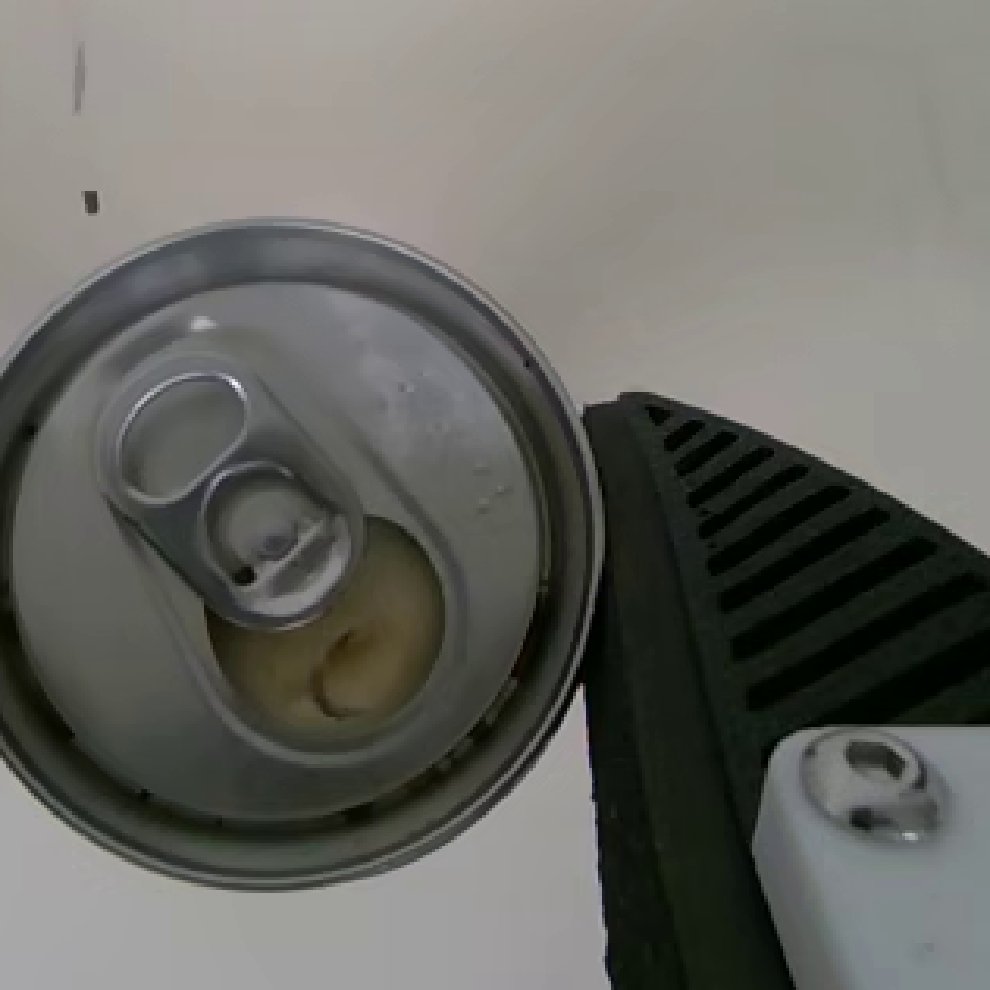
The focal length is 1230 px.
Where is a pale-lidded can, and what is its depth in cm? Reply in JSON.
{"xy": [270, 515], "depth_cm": 10.1}
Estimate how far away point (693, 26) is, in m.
0.343
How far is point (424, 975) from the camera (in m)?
0.280
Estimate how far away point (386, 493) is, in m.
0.105
